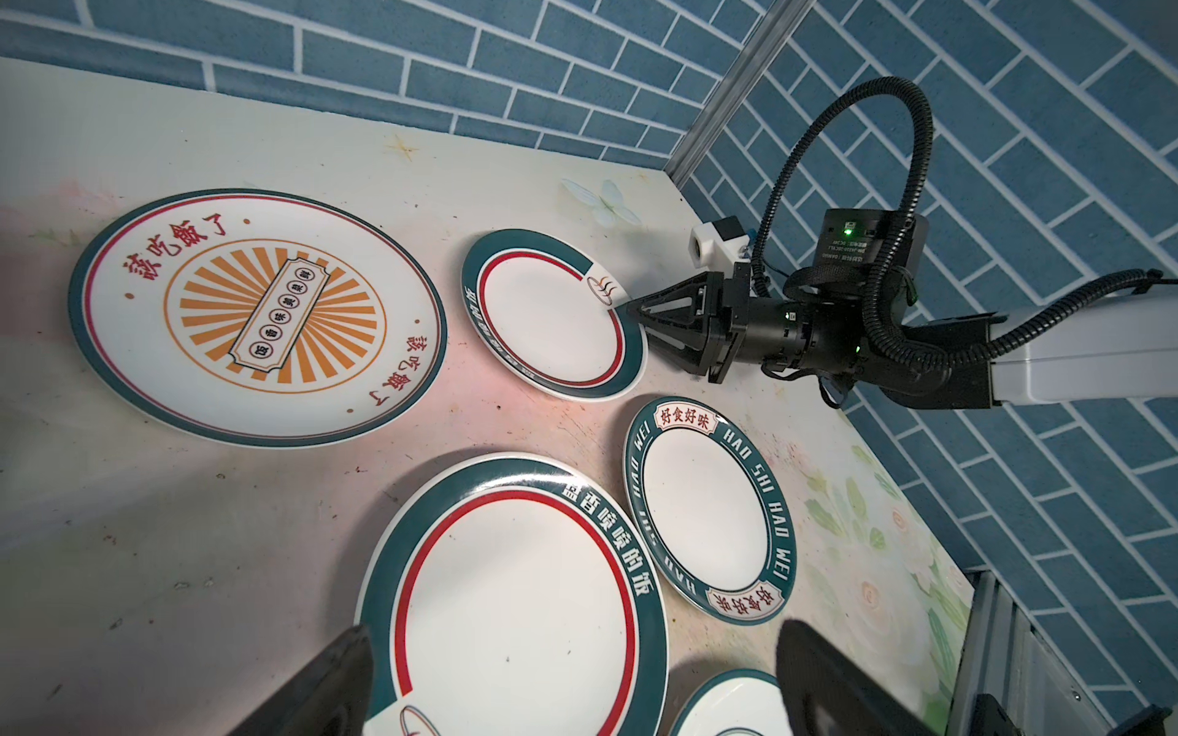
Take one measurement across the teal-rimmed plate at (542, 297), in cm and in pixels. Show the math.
Physical span ≈ 18.1 cm
Opposite edges: (470, 251), (638, 380)
Span in the image = √((638 - 470)² + (380 - 251)²) = 212 px
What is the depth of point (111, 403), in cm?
20.3
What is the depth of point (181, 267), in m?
0.24
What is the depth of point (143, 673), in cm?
16.5
